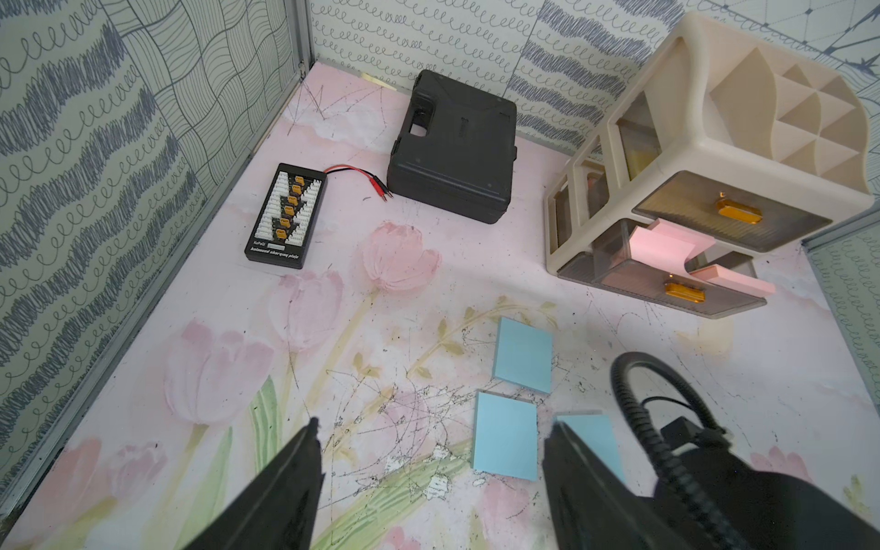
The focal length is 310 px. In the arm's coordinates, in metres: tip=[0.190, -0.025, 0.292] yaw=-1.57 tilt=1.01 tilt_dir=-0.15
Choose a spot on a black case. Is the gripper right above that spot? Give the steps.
Black case: at (450, 168)
Where the gripper would land: (372, 452)
Gap right in the picture ≈ 0.075 m
Gap up in the picture ≈ 0.338 m
Picture right, in the arm's axes = (cos(yaw), sin(yaw)) = (cos(-1.57), sin(-1.57)) = (0.001, -1.000)
Picture up, in the arm's axes = (-sin(yaw), cos(yaw)) = (1.000, 0.001)
Move = gap right * picture right + gap up * picture up = 0.075 * (0.001, -1.000) + 0.338 * (1.000, 0.001) = (0.338, -0.075) m
Target = tip + move = (0.190, -0.025) + (0.338, -0.075) = (0.528, -0.100) m
Length of the move = sqrt(0.338^2 + (-0.075)^2) = 0.346 m
Lined up (within 0.02 m)? 0.346 >= 0.02, so no
